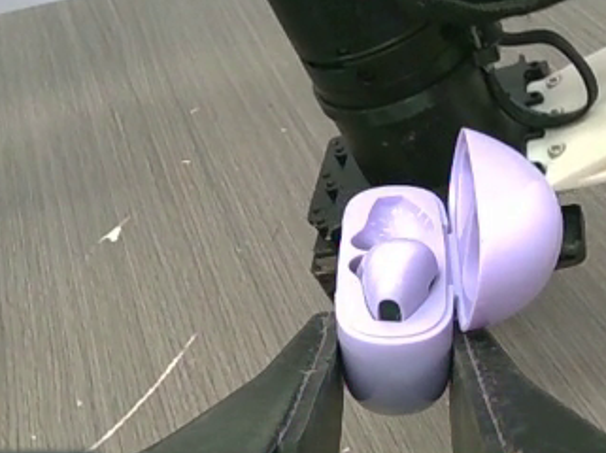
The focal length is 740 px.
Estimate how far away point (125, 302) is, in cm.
38.3
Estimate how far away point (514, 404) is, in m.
0.097
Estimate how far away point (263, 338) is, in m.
0.363
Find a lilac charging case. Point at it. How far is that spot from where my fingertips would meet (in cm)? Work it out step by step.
Where the fingertips would meet: pixel (396, 333), depth ≈ 14.9 cm
Lilac charging case: pixel (427, 268), depth ≈ 12.8 cm
Forward = object depth − fingertip depth = 12.8 − 14.9 = -2.1 cm
Right of the fingertips ≈ 0.6 cm
Down from the fingertips ≈ -1.4 cm
Total distance = √(forward² + right² + down²) = √((-2.1)² + 0.6² + (-1.4)²) = 2.6 cm
